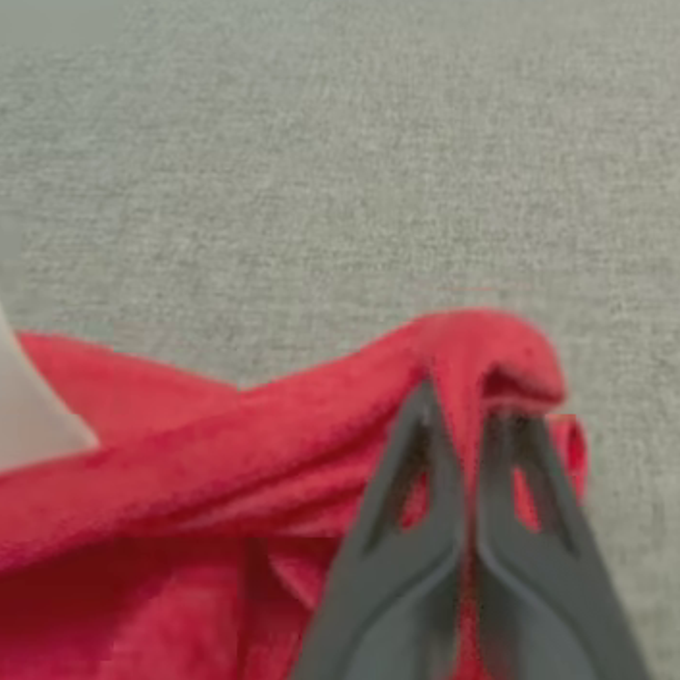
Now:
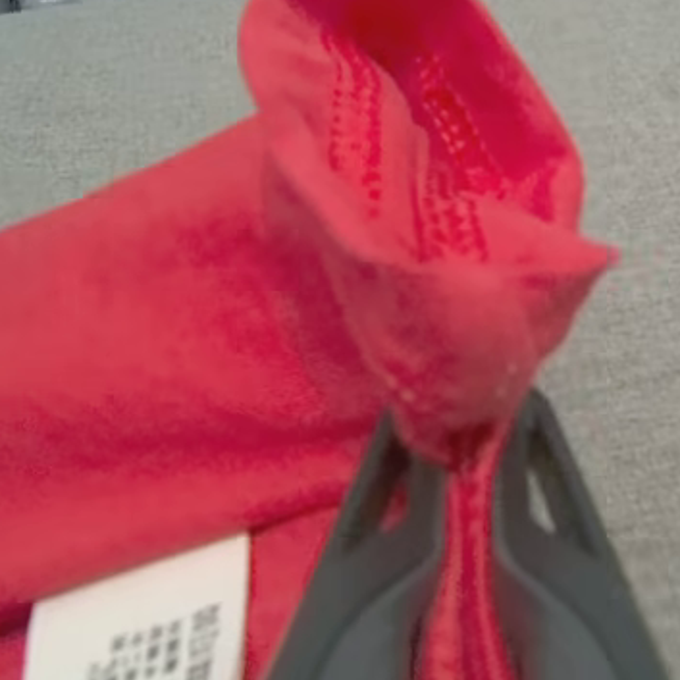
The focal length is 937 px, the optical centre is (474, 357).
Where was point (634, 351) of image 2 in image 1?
out of view
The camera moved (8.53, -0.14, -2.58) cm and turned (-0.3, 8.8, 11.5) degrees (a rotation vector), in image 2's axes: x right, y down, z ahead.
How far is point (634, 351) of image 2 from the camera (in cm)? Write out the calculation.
Same point in image 1: out of view, so can't triangulate
Estimated depth ~ 18.7 cm
